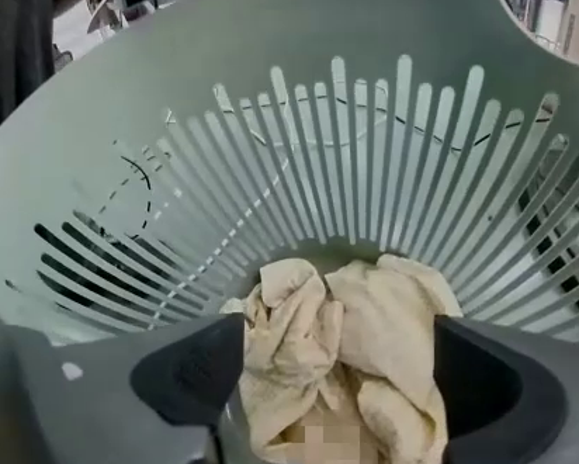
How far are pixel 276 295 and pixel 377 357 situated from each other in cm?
12.3

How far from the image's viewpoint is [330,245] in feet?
0.930

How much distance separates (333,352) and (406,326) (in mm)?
77

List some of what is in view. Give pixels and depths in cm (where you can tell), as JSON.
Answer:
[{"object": "cloth", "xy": [347, 359], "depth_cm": 19.7}, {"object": "basket", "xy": [347, 34]}]

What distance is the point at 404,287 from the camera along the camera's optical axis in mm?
201

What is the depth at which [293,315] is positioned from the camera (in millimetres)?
215

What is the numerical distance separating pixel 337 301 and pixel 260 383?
0.406 feet

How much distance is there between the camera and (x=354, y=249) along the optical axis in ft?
0.893

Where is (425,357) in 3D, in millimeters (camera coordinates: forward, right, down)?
(166, 125, 126)

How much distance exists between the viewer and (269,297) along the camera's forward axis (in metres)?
0.236

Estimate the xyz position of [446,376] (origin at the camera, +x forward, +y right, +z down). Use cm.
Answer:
(6.5, 6.1, 6.2)

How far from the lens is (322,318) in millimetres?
214

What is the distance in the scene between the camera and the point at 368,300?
0.667 ft

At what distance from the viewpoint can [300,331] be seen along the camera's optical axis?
0.207m
